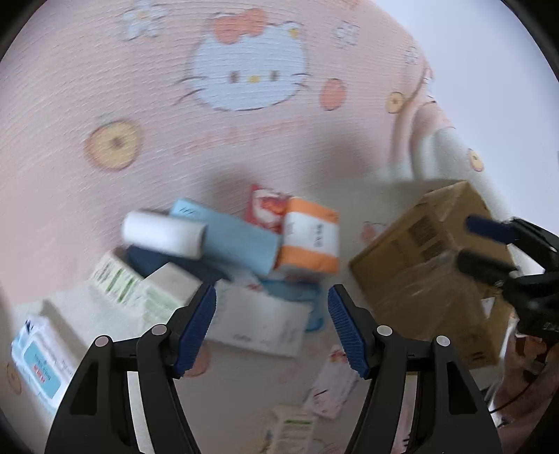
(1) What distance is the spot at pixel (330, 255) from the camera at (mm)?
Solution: 293 millimetres, roughly.
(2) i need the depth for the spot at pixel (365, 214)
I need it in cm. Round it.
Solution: 44 centimetres, roughly.
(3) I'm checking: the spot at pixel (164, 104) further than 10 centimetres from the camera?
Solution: Yes.
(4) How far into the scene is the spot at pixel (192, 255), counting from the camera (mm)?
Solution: Somewhere near 227 millimetres.
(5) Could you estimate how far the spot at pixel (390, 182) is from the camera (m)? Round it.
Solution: The camera is 0.51 metres from the spot at pixel (390, 182).
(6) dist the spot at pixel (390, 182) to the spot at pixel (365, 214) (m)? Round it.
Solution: I'd say 0.16 metres.
